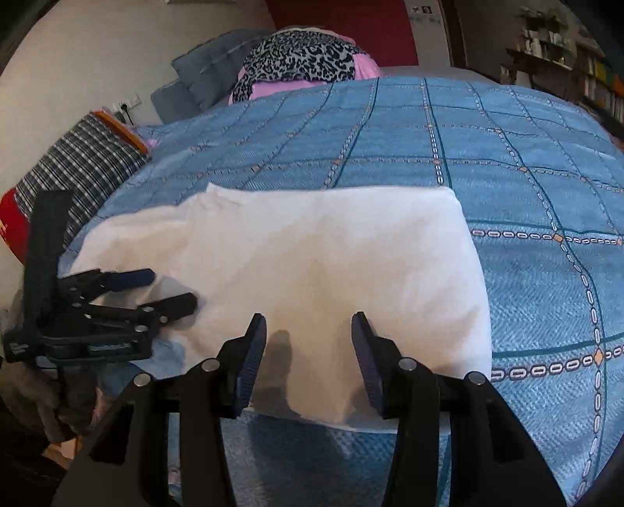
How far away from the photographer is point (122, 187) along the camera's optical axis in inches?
21.29

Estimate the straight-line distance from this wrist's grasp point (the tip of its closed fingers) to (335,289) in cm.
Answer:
3.3

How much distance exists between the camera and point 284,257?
0.591ft

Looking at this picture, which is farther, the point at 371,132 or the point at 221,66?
the point at 221,66

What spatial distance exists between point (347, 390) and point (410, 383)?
54mm

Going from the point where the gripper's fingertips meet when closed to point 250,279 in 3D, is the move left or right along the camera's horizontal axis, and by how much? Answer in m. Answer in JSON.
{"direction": "left", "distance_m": 0.045}

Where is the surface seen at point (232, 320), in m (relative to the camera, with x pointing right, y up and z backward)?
(-0.054, -0.044, -0.161)

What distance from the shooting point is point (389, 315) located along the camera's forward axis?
130 mm

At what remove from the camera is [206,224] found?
236 millimetres

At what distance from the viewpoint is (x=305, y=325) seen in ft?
0.472

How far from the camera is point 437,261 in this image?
0.447ft

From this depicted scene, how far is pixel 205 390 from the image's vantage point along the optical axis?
6.3 centimetres

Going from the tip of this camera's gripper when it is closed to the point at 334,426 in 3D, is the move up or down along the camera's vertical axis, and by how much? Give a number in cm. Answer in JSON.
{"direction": "down", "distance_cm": 5.1}

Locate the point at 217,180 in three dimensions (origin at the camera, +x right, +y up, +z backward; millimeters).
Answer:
(-154, 132, -369)

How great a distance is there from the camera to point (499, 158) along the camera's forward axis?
0.229 m

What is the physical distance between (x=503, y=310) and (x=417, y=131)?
0.320 meters

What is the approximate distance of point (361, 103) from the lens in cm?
46.5

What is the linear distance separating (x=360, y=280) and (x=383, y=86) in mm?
587

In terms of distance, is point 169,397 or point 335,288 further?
point 335,288

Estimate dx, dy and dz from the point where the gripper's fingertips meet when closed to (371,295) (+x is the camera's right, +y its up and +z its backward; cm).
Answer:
(3.7, 1.4, -1.2)

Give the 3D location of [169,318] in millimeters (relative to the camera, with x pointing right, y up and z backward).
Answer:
(-104, -45, -154)

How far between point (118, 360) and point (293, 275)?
133 mm

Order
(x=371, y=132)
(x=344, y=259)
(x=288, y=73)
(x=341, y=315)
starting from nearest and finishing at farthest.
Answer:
(x=341, y=315)
(x=344, y=259)
(x=371, y=132)
(x=288, y=73)

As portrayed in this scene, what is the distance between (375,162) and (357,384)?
0.857ft

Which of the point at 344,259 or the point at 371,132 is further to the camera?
the point at 371,132

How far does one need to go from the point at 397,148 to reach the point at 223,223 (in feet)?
0.824

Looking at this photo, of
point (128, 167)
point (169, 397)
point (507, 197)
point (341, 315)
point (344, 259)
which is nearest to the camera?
point (169, 397)
